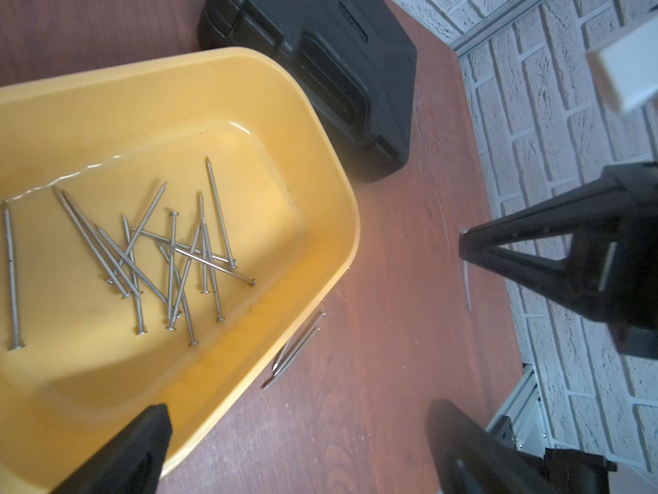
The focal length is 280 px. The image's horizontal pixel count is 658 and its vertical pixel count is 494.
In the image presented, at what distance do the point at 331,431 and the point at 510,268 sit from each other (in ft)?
0.672

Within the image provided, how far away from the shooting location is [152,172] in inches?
7.40

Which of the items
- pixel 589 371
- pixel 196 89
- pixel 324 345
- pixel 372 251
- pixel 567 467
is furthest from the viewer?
pixel 589 371

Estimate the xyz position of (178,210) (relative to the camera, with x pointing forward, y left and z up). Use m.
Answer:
(0.196, 0.113, 0.025)

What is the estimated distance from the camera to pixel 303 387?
250 mm

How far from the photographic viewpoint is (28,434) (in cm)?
10.7

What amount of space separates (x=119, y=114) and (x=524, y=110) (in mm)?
766

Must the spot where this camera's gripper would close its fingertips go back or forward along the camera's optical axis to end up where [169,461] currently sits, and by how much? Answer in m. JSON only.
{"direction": "forward", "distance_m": 0.021}

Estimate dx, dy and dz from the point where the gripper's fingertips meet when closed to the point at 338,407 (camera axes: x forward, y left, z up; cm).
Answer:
(18.2, -1.8, -9.8)

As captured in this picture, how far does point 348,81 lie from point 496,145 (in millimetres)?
564

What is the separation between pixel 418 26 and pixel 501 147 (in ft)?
1.037

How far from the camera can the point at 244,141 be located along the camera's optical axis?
246 millimetres

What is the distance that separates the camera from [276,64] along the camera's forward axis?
0.205 metres

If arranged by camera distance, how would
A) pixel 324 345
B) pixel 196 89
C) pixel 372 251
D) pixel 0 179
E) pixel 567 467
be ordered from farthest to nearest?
pixel 567 467
pixel 372 251
pixel 324 345
pixel 196 89
pixel 0 179

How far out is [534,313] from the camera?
0.665 m

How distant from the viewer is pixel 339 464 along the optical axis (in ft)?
0.869

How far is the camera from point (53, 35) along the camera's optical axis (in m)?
0.162

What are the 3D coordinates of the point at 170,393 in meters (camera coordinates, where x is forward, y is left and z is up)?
(0.163, 0.101, -0.087)

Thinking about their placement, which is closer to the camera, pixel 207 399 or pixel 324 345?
pixel 207 399

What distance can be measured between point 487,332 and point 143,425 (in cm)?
60.2

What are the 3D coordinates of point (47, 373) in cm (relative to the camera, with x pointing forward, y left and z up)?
(13.4, 15.4, -6.5)

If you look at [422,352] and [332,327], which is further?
[422,352]

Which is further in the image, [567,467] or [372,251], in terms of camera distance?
[567,467]

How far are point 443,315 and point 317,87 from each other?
0.355m

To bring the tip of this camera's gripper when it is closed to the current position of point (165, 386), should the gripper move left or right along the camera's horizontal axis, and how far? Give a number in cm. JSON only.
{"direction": "left", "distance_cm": 9.7}

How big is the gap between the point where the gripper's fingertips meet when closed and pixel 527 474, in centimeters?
6.1

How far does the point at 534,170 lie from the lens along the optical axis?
650 millimetres
